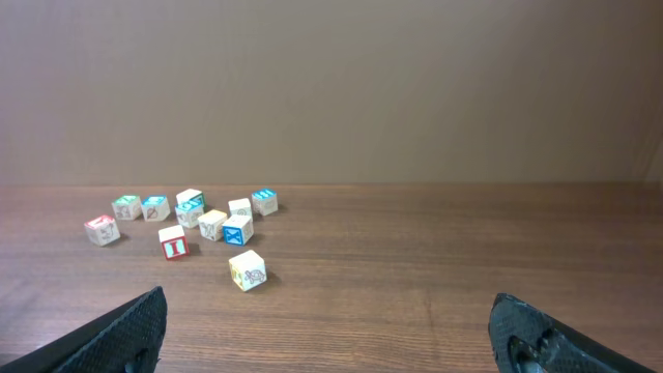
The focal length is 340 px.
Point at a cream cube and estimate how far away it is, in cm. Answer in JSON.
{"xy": [212, 219], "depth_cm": 47.2}
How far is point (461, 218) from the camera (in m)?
0.507
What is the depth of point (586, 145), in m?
0.592
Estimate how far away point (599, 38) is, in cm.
52.3
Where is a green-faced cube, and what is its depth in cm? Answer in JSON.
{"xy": [127, 210], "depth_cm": 53.3}
